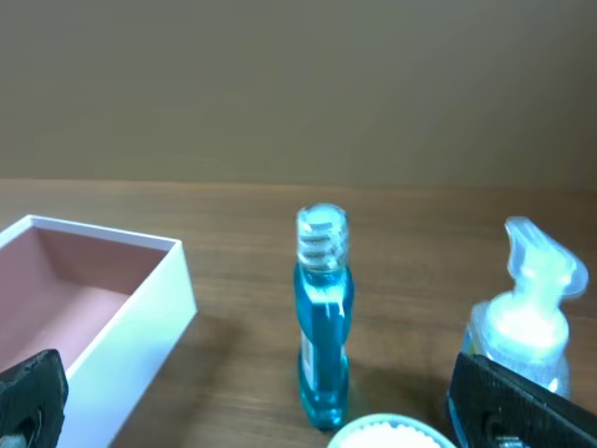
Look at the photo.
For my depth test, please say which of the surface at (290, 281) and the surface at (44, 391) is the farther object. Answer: the surface at (290, 281)
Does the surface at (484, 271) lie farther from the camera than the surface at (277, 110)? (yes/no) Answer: no
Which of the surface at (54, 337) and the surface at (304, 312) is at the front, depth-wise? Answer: the surface at (304, 312)
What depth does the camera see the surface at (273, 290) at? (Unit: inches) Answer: about 17.6 in
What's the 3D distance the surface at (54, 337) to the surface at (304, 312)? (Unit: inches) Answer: about 11.4 in
